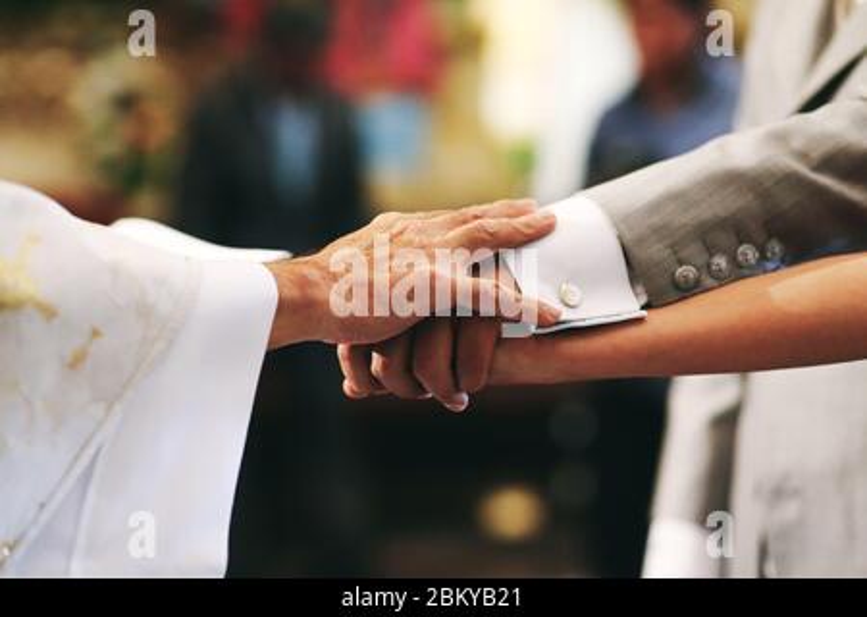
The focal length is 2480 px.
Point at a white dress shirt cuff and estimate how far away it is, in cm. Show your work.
Location: (577, 268)
Edges: (546, 209), (611, 322)
Size in the image = √((611 − 546)² + (322 − 209)²) = 130 px
Real size ≈ 9.0 cm
Depth = focal length × real size ÷ size in the image = 2480 × 9.0 ÷ 130 = 171.7 cm
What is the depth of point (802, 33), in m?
1.857
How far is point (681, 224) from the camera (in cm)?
170.3
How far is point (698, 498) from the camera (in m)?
1.953
